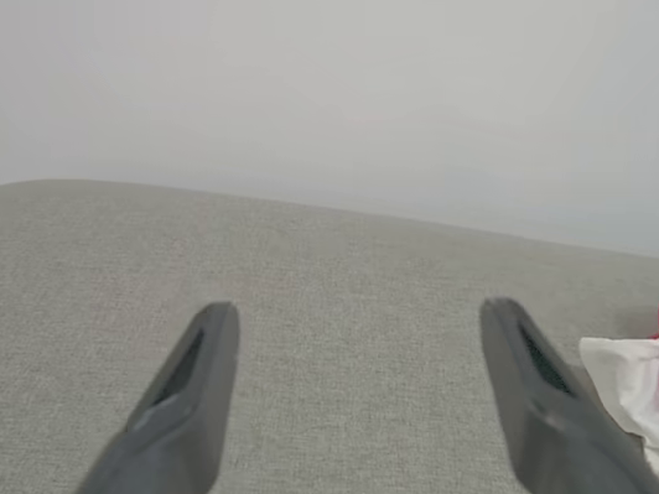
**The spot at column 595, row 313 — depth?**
41.4 centimeters

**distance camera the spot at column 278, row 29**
59.7 centimeters

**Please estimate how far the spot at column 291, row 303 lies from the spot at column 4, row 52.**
44.4 centimeters

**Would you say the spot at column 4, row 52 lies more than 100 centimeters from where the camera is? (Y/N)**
N

